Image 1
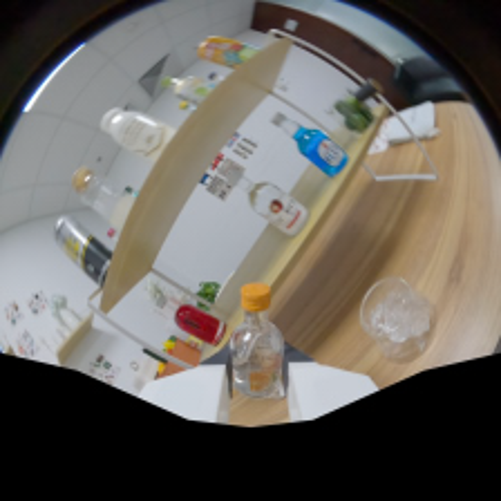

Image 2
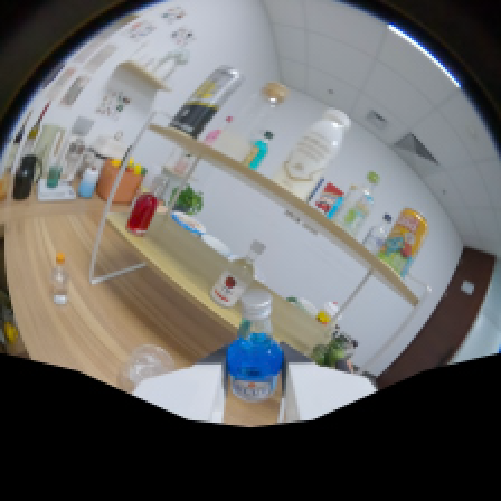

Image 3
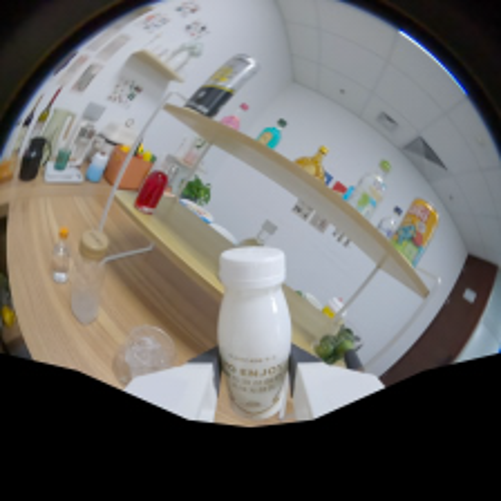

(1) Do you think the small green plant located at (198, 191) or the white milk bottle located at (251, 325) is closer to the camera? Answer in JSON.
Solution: {"estimate": "white milk bottle"}
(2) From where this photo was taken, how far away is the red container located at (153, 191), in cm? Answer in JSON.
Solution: {"estimate_cm": 25.8}
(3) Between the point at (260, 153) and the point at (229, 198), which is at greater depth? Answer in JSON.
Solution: {"estimate": "point at (229, 198)"}
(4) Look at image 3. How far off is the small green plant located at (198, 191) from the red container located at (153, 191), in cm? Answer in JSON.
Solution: {"estimate_cm": 124.6}
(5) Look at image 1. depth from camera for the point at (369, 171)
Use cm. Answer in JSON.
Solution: {"estimate_cm": 37.0}
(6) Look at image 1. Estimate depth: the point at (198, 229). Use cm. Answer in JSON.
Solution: {"estimate_cm": 202.0}
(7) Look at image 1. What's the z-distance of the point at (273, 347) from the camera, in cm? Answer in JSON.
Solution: {"estimate_cm": 10.0}
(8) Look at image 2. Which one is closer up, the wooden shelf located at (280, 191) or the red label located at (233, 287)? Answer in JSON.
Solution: {"estimate": "wooden shelf"}
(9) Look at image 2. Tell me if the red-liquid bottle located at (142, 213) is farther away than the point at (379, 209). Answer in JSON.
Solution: {"estimate": false}
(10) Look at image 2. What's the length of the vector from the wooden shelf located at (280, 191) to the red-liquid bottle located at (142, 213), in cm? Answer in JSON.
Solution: {"estimate_cm": 20.8}
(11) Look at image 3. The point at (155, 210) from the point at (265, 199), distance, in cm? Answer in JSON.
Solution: {"estimate_cm": 181.6}
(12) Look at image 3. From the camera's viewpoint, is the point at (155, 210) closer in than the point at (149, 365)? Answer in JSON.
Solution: {"estimate": false}
